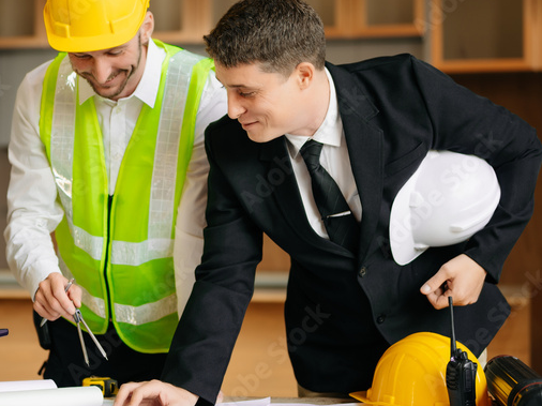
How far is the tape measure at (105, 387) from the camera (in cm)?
197.3
